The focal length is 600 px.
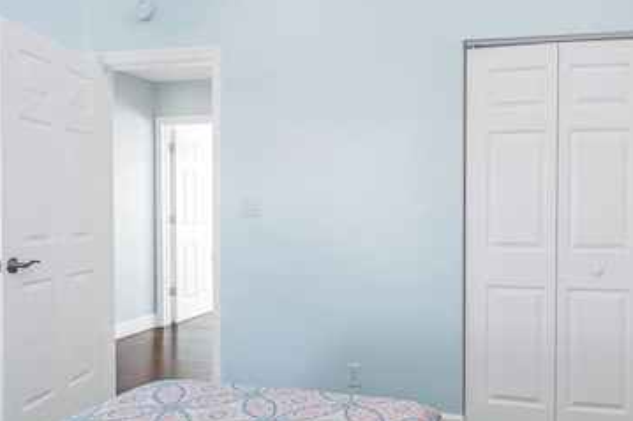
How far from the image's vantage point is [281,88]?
323cm

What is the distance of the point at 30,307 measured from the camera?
2922 millimetres

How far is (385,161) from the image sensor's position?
3036mm

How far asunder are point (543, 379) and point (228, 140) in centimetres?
205

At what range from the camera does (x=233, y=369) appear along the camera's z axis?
129 inches

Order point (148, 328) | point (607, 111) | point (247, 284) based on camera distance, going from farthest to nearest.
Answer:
point (148, 328), point (247, 284), point (607, 111)

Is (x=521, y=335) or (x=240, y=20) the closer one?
(x=521, y=335)

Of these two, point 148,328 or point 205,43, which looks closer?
point 205,43

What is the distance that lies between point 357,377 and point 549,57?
1.86 metres

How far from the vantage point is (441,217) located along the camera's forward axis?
293 centimetres

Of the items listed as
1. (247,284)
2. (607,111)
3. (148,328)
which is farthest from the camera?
(148,328)

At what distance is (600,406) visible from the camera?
269 cm

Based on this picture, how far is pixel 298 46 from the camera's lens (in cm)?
322

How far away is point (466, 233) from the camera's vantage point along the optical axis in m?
2.93

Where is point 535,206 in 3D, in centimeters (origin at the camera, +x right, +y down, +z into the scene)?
(107, -2, 282)

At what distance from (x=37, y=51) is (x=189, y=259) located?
369cm

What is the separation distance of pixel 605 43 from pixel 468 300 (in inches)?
54.7

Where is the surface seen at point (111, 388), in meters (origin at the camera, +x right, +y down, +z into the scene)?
(-1.16, 1.03, 3.55)

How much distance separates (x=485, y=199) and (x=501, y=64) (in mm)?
667

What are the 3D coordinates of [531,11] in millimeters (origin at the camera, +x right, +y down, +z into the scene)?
(1030, -947, 2824)

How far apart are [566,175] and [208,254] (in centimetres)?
481

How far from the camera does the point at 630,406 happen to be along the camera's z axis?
8.66ft
